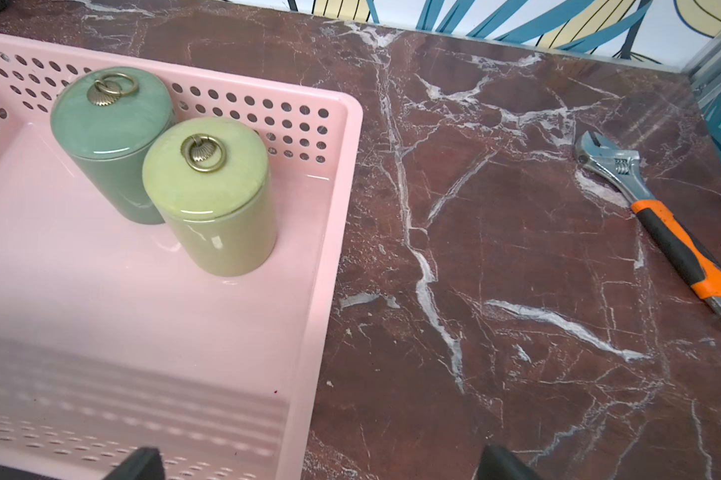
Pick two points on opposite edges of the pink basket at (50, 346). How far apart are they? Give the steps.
True size ~ 26.6 cm
Opposite edges: (44, 474), (117, 55)
Size in pixels = sqrt((117 - 44)**2 + (474 - 55)**2) = 425 px
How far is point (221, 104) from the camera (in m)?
0.273
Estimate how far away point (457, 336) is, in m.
0.269
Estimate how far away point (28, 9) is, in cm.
40.8
